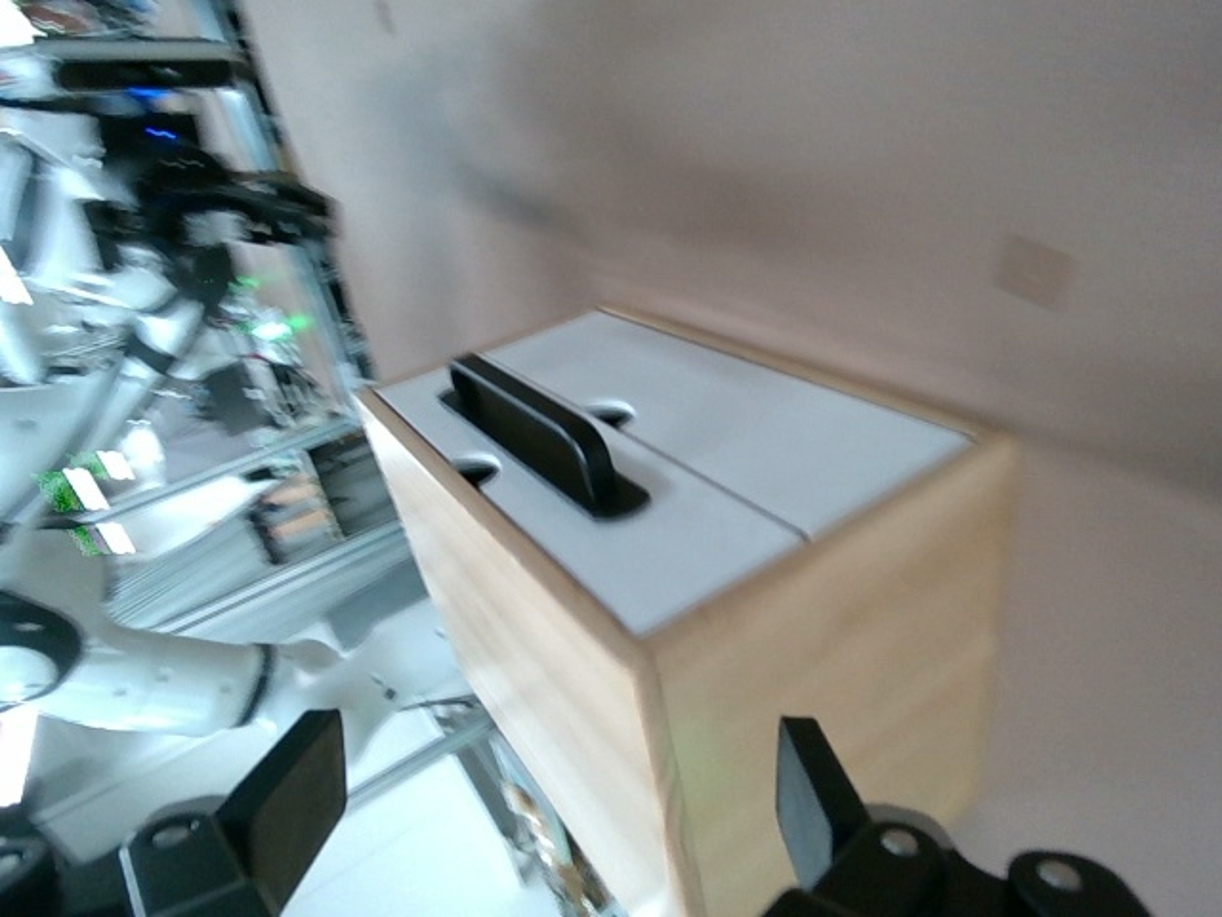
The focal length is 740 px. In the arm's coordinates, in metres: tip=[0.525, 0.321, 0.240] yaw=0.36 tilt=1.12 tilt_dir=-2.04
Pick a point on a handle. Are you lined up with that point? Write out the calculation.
Handle: pixel (548, 438)
Where the gripper would land if lowered straight down: (1143, 365)
Gap right in the image ≈ -0.147 m
Gap up in the image ≈ -0.062 m
Image right, in the arm's axes = (cos(yaw), sin(yaw)) = (cos(0.36), sin(0.36)) = (0.936, 0.352)
Image up, in the arm's axes = (-sin(yaw), cos(yaw)) = (-0.352, 0.936)
Move = gap right × image right + gap up × image up = -0.147 × (0.936, 0.352) + (-0.062) × (-0.352, 0.936) = (-0.116, -0.110) m
Target = tip + move = (0.525, 0.321) + (-0.116, -0.110) = (0.409, 0.211) m
Length of the move = √((-0.116)² + (-0.110)²) = 0.160 m
Lined up (within 0.02 m)? 0.160 ≥ 0.02, so no
